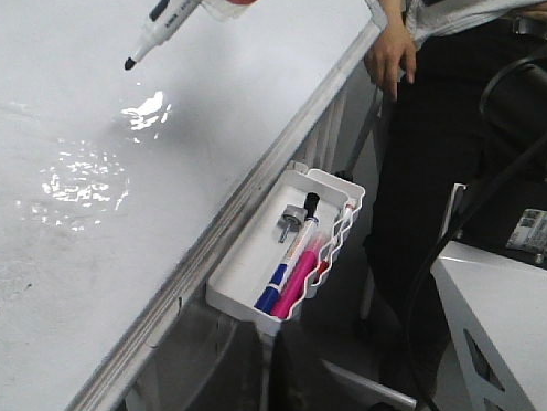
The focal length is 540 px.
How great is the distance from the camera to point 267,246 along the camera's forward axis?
1.880ft

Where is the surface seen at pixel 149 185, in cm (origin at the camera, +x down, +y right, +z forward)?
(-1.2, -7.4, 32.3)

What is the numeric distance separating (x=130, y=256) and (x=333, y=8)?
0.36m

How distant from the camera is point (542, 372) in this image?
1.537 feet

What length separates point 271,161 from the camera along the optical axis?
412mm

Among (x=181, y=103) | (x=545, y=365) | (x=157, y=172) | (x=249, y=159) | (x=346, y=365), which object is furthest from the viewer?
(x=346, y=365)

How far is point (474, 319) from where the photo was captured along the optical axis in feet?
1.60

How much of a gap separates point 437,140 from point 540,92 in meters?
0.56

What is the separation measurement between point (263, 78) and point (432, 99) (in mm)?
676

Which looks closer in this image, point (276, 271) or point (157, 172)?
point (157, 172)

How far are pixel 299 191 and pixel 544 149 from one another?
11.05 inches

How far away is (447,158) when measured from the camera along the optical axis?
0.95 metres

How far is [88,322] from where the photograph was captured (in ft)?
0.90

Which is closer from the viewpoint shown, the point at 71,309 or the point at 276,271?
the point at 71,309

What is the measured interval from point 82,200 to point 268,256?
297 mm

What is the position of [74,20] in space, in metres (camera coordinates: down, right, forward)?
(-0.105, -0.113, 0.310)

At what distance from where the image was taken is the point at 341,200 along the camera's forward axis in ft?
2.07

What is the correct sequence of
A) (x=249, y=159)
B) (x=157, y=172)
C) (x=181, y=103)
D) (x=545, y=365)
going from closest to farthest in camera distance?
1. (x=157, y=172)
2. (x=181, y=103)
3. (x=249, y=159)
4. (x=545, y=365)

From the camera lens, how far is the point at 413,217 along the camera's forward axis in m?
0.95

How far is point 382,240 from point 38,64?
781mm

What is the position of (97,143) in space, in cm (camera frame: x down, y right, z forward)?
(-3.5, -9.8, 30.3)

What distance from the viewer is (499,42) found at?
1.02 m
